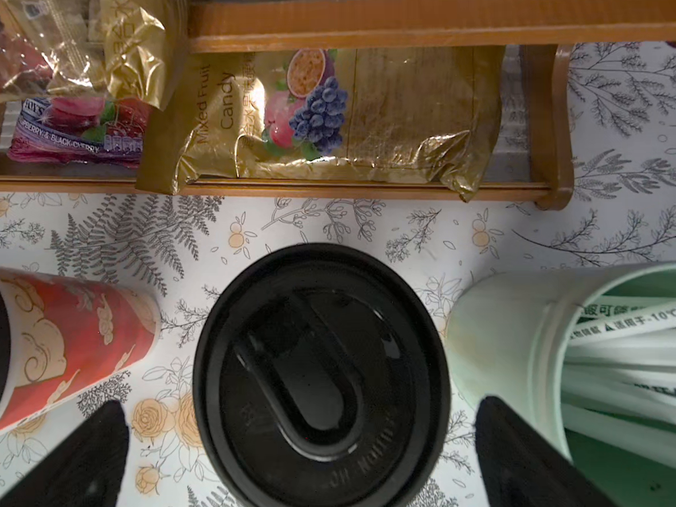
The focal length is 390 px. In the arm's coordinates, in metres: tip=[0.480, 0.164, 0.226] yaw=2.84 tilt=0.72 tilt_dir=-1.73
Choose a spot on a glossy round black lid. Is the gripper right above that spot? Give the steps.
Glossy round black lid: at (320, 373)
Going straight down, the gripper lands at: (309, 396)
Error right in the image ≈ 0.003 m
Error up in the image ≈ 0.006 m
Image right, in the arm's axes = (cos(yaw), sin(yaw)) = (cos(2.84), sin(2.84)) = (-0.955, 0.297)
Image up, in the arm's axes = (-sin(yaw), cos(yaw)) = (-0.297, -0.955)
Move = error right × image right + error up × image up = 0.003 × (-0.955, 0.297) + 0.006 × (-0.297, -0.955) = (-0.005, -0.005) m
Goal = tip + move = (0.480, 0.164) + (-0.005, -0.005) = (0.475, 0.159) m
Length of the move = √((-0.005)² + (-0.005)²) = 0.007 m
Lined up (within 0.02 m)? 0.007 < 0.02, so yes
